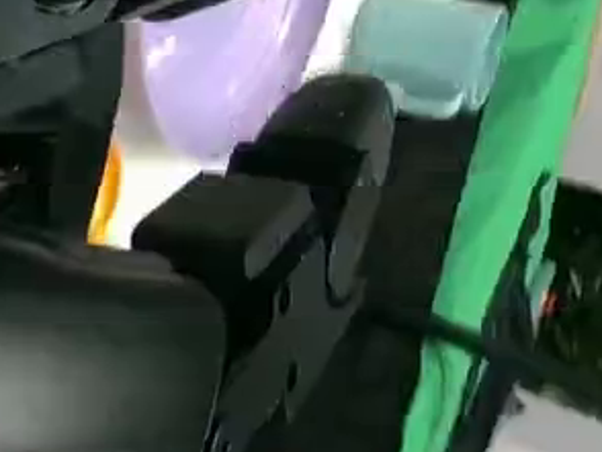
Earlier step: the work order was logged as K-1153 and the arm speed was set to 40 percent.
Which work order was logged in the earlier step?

Work order K-1153

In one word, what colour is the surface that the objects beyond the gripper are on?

White

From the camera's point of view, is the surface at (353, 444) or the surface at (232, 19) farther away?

The surface at (353, 444) sits farther back.

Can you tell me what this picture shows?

A black gripper reaches toward a shiny purple item and a pale blue-green, cup-like item on a white surface, with a bright green strip along the right side.

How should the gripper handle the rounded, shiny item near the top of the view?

Hold it gently by its edge, because its smooth surface could slip.

